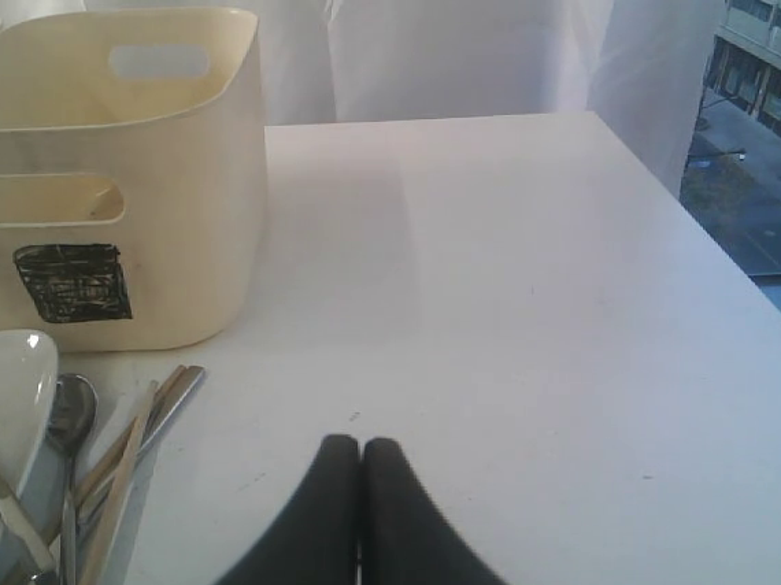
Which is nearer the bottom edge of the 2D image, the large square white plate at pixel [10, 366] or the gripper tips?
the gripper tips
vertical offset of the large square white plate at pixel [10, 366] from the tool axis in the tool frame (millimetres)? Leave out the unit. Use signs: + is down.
83
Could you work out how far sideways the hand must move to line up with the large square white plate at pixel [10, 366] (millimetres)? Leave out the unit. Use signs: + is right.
-178
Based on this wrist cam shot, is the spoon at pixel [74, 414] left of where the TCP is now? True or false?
true
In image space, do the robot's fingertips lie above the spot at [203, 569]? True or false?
true
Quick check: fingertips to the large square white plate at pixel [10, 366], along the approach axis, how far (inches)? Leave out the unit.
8.7
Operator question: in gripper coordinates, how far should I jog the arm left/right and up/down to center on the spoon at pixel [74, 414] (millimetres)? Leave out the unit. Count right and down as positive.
-141, 101
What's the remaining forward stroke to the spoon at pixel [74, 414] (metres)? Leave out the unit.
0.202
